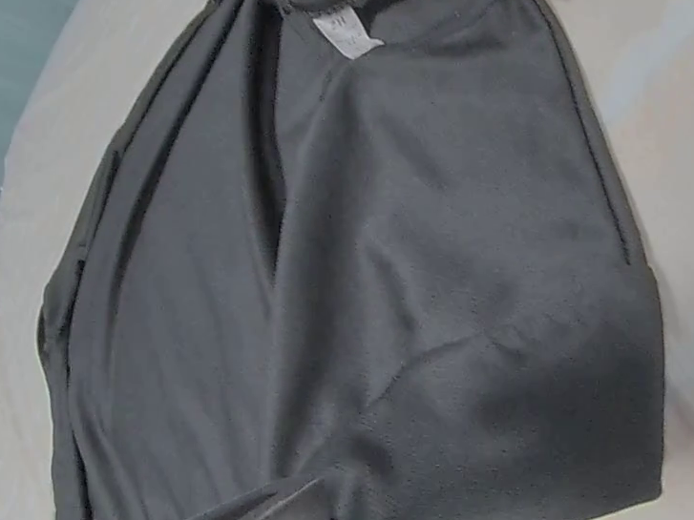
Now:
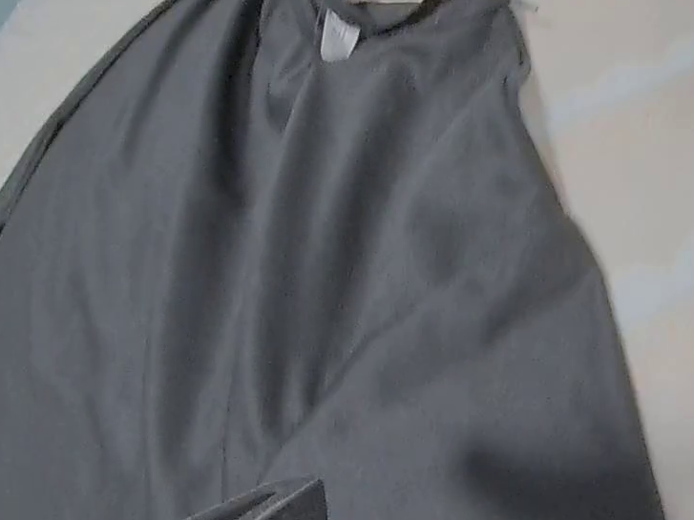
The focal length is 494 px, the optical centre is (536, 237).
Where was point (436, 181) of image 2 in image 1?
[539, 190]
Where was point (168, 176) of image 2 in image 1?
[227, 296]
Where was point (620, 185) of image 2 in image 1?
out of view
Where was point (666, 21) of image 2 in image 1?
out of view
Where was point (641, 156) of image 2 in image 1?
out of view
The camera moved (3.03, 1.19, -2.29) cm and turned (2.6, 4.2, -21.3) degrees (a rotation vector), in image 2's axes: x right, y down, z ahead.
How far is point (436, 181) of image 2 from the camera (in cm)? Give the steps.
In image 1: (539, 190)
Lens distortion: small
Corrected for the turn = (539, 190) rotated by (-2.6, -4.2, 21.3) degrees = (516, 210)
Parallax in x = 516 - 436 = 80 px
Pixels from centre = 516 - 536 = -20 px
Depth = (focal length * move right - pixels from centre * move ahead) / parallax = (494 * 3.03 - (-20) * (-2.29)) / 80 = (1496.82 - 45.8) / 80 = 1451.02 / 80 = 18.1 cm
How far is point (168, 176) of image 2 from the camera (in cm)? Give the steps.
In image 1: (227, 296)
Lens distortion: too large to triangulate
Depth ~ 23.6 cm
